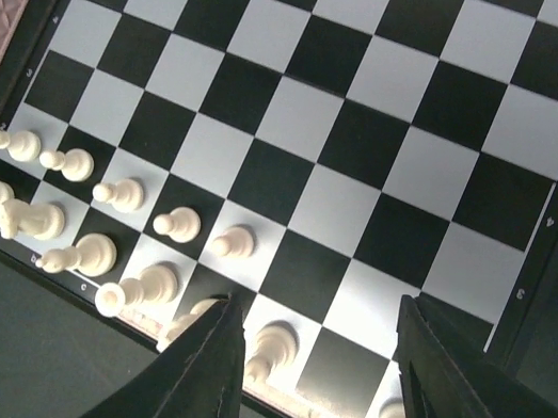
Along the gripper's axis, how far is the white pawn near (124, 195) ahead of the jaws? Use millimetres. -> 94 millimetres ahead.
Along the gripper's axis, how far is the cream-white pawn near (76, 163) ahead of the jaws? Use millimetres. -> 108 millimetres ahead.
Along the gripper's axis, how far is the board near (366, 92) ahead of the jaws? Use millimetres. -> 114 millimetres ahead.
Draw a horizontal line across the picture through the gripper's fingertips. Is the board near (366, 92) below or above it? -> The board near (366, 92) appears above the gripper's fingertips in the picture.
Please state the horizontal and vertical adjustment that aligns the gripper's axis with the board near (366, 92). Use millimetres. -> Shift 21 millimetres right and 24 millimetres up.
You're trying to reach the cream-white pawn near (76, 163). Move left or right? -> Left, judging by the image.
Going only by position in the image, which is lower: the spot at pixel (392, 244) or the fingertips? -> The fingertips are lower in the image.
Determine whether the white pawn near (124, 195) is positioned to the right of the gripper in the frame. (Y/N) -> N
